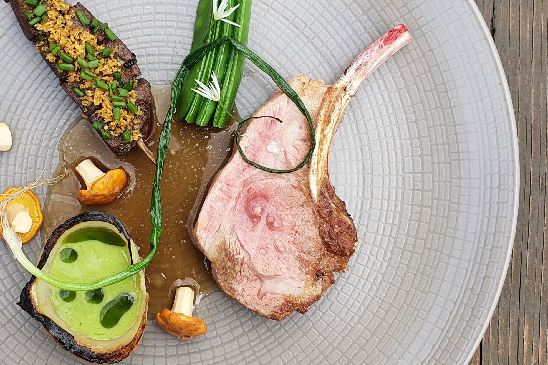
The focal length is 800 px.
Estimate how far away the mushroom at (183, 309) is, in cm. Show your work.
Opposite edges: (187, 278), (187, 339)
Real size ≈ 2.4 cm
Apparent size = 339 - 278 = 61 px
Distance = focal length × real size / apparent size = 800 × 2.4 / 61 = 31.5 cm
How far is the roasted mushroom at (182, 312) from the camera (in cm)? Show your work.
Opposite edges: (187, 278), (187, 339)
Real size ≈ 2.5 cm
Apparent size = 339 - 278 = 61 px
Distance = focal length × real size / apparent size = 800 × 2.5 / 61 = 32.8 cm
